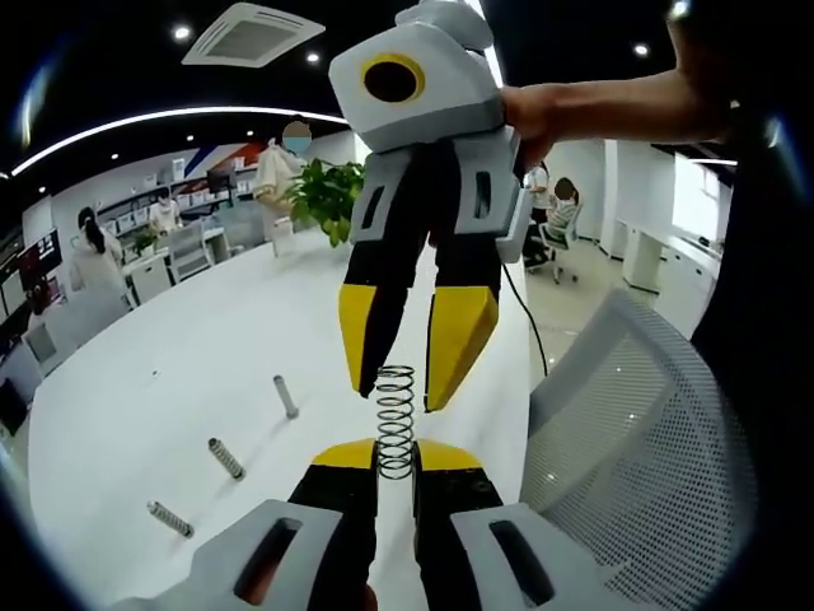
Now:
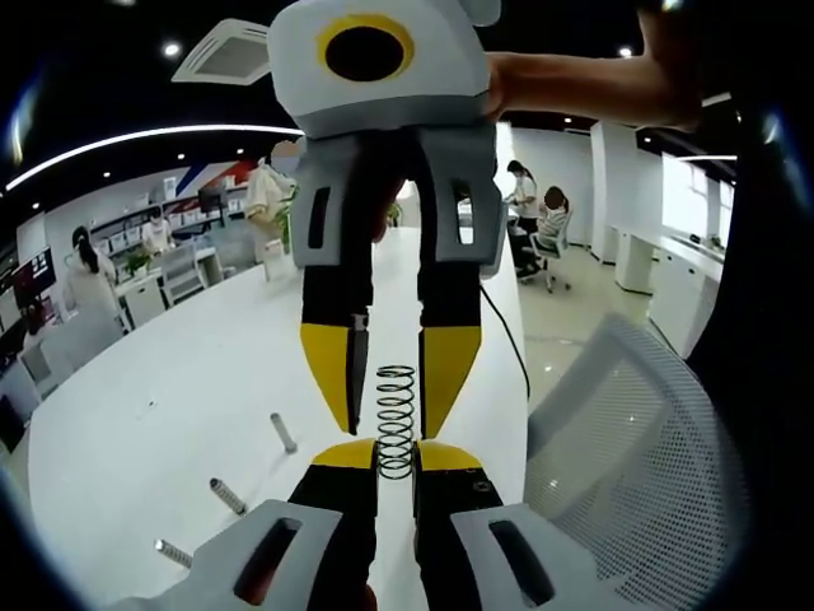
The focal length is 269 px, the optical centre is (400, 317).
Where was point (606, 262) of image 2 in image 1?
[614, 257]
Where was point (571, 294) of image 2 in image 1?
[578, 287]
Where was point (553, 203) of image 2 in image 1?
[564, 194]
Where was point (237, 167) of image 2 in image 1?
[246, 149]
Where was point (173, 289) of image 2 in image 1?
[180, 268]
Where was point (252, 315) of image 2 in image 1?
[259, 289]
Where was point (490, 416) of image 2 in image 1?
[492, 390]
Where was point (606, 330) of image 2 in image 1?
[610, 305]
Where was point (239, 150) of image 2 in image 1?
[249, 132]
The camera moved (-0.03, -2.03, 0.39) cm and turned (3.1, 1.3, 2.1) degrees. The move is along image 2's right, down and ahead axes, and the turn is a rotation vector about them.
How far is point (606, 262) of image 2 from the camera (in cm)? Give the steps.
Match in image 1: (614, 257)
Lens distortion: too large to triangulate
Depth by eye ≈ 377.3 cm
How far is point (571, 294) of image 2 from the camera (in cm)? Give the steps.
Match in image 1: (578, 287)
Lens distortion: too large to triangulate
Depth by eye ≈ 268.4 cm
